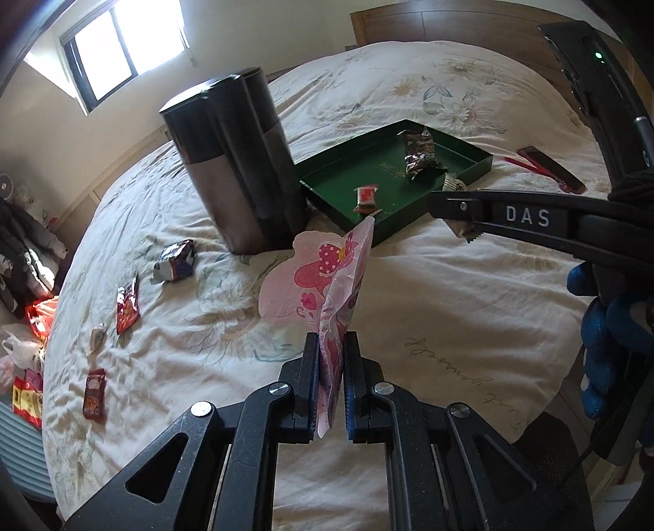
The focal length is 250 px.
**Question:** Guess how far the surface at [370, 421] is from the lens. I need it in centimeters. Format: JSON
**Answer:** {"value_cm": 6.9}

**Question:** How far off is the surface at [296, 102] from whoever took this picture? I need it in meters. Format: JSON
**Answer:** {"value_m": 0.741}

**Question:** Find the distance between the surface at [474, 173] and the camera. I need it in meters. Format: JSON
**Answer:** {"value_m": 0.328}

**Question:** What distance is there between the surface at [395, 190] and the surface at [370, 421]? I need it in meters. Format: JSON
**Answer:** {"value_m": 0.355}

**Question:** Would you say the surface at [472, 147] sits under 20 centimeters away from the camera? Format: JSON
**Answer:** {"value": false}

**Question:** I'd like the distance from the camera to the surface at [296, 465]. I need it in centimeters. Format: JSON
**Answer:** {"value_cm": 15.5}

